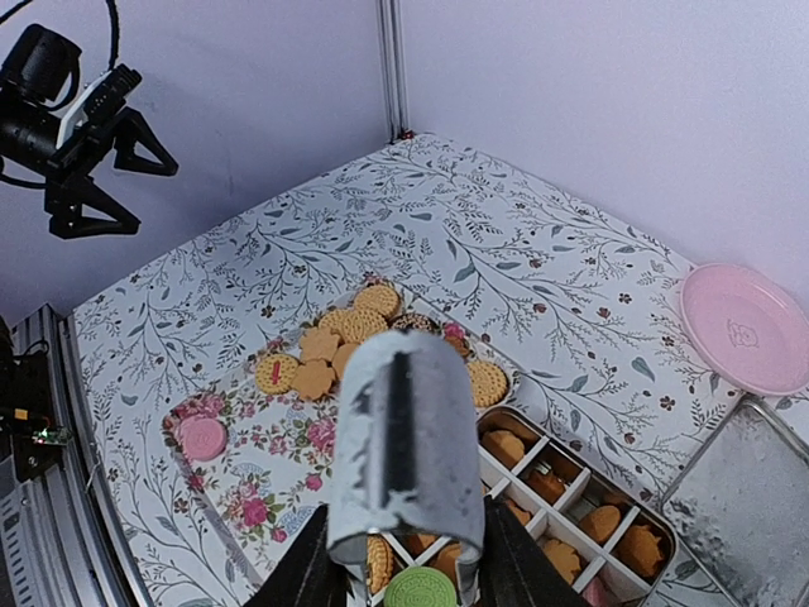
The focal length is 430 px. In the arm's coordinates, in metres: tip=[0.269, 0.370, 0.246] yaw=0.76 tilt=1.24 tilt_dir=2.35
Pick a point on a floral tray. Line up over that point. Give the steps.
Floral tray: at (262, 487)
Spot straight below the gripper: (411, 521)
Gap right in the image ≈ -0.140 m
Gap up in the image ≈ 0.098 m
Image right, in the arm's axes = (cos(yaw), sin(yaw)) = (cos(0.76), sin(0.76)) = (0.725, 0.689)
Image up, in the arm's axes = (-sin(yaw), cos(yaw)) = (-0.689, 0.725)
Move = gap right × image right + gap up × image up = -0.140 × (0.725, 0.689) + 0.098 × (-0.689, 0.725) = (-0.169, -0.025) m
New position = tip + move = (0.269, 0.370) + (-0.169, -0.025) = (0.100, 0.345) m
Distance to move = √((-0.169)² + (-0.025)²) = 0.171 m
Lined up before the move (within 0.02 m)? 0.171 ≥ 0.02, so no
